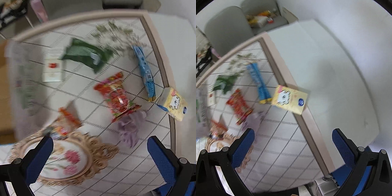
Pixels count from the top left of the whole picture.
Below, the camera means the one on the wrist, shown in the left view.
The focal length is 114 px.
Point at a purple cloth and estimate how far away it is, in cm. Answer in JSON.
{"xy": [127, 127], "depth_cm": 26.6}
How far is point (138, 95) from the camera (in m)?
0.302
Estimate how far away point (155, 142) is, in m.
0.098
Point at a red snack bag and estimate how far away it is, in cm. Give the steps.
Location: (116, 96)
Endpoints: (107, 78), (126, 114)
Apparent span = √((126 - 107)² + (114 - 78)²) = 41 px
Real span ≈ 9.9 cm
Depth = focal length × real span / apparent span = 114 × 9.9 / 41 = 27.5 cm
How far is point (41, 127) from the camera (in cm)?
28.6
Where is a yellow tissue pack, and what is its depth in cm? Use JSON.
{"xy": [173, 104], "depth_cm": 26.6}
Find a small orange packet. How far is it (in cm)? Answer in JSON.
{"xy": [65, 120], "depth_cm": 25.2}
